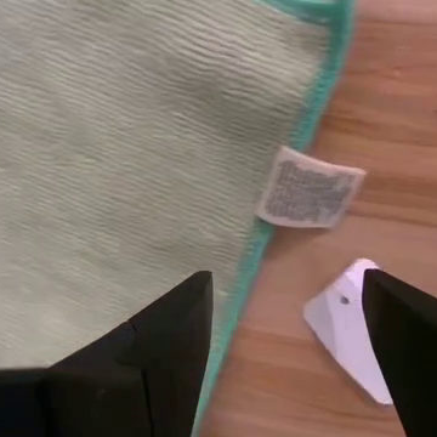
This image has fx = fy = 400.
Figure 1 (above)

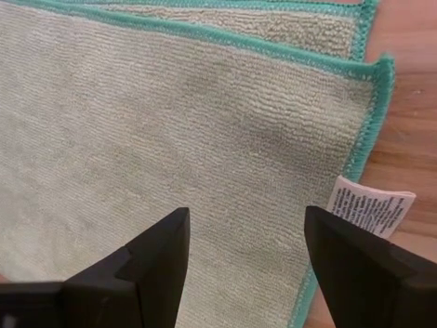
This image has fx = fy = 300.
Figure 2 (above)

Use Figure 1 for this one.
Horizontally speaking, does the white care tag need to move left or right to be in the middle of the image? Left.
